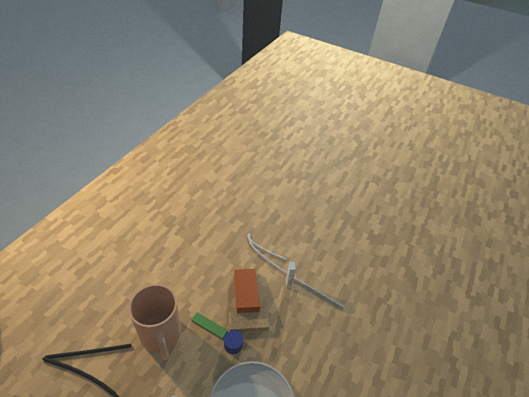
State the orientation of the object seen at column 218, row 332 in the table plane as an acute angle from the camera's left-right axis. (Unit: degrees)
29°
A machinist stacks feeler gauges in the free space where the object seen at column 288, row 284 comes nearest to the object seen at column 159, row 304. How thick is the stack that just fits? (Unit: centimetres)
21.3 centimetres
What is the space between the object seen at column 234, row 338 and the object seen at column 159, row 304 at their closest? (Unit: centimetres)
8.0 centimetres
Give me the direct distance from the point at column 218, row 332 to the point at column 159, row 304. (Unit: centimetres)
11.6 centimetres
